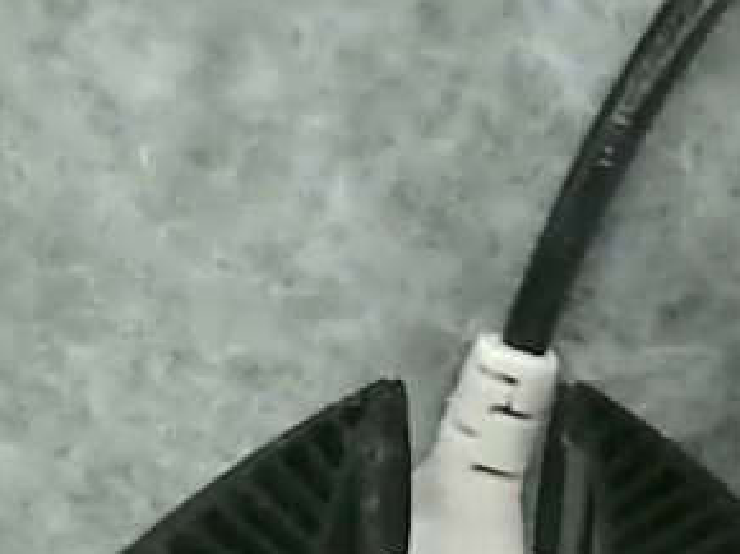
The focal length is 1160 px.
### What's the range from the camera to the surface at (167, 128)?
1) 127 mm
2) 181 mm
1

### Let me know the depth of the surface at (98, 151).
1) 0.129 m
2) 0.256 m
1

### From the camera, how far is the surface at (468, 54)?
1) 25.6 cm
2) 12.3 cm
2

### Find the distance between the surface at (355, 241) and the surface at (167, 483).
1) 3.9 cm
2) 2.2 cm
1

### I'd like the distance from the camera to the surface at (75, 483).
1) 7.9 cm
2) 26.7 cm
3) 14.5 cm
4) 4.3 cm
3

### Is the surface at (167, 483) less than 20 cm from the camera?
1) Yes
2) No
1

